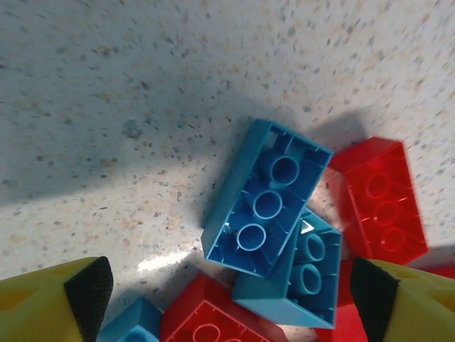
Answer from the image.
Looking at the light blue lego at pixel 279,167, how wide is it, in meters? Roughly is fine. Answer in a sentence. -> The width of the light blue lego at pixel 279,167 is 0.04 m.
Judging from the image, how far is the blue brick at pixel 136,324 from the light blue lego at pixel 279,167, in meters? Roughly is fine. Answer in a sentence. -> A straight line from the blue brick at pixel 136,324 to the light blue lego at pixel 279,167 would be 0.10 m long.
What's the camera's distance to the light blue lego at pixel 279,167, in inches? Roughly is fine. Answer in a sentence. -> In this image, the depth of the light blue lego at pixel 279,167 is roughly 5 in.
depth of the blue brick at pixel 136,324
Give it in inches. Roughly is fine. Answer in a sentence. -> The range from the camera to the blue brick at pixel 136,324 is 5 in.
